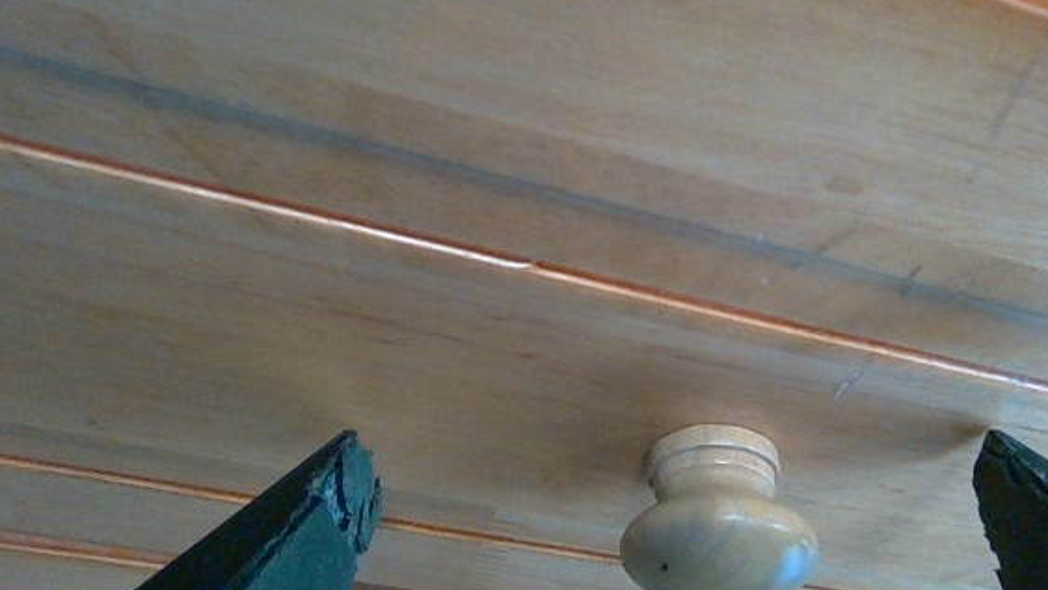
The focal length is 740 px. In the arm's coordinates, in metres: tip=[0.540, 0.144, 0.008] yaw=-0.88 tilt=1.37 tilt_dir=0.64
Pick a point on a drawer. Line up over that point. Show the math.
Drawer: at (561, 107)
Spot straight below the gripper: (654, 448)
Error right in the image ≈ -0.023 m
Error up in the image ≈ -0.003 m
Image right, in the arm's axes = (cos(yaw), sin(yaw)) = (cos(-0.88), sin(-0.88)) = (0.637, -0.771)
Image up, in the arm's axes = (-sin(yaw), cos(yaw)) = (0.771, 0.637)
Move = error right × image right + error up × image up = -0.023 × (0.637, -0.771) + (-0.003) × (0.771, 0.637) = (-0.017, 0.016) m
New position = tip + move = (0.540, 0.144) + (-0.017, 0.016) = (0.523, 0.160) m
Distance to move = √((-0.017)² + 0.016²) = 0.023 m
Lined up already (within 0.02 m)? 0.023 ≥ 0.02, so no
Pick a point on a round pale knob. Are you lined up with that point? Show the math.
Round pale knob: at (717, 525)
Spot straight below the gripper: (654, 448)
Error right in the image ≈ 0.006 m
Error up in the image ≈ -0.013 m
Image right, in the arm's axes = (cos(yaw), sin(yaw)) = (cos(-0.88), sin(-0.88)) = (0.637, -0.771)
Image up, in the arm's axes = (-sin(yaw), cos(yaw)) = (0.771, 0.637)
Move = error right × image right + error up × image up = 0.006 × (0.637, -0.771) + (-0.013) × (0.771, 0.637) = (-0.006, -0.013) m
New position = tip + move = (0.540, 0.144) + (-0.006, -0.013) = (0.534, 0.131) m
Distance to move = √((-0.006)² + (-0.013)²) = 0.014 m
Lined up (within 0.02 m)? 0.014 < 0.02, so yes
